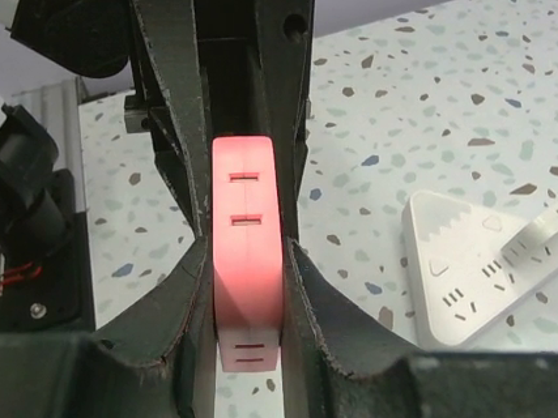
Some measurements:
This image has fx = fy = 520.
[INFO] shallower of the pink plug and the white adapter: pink plug
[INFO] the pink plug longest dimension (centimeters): 6
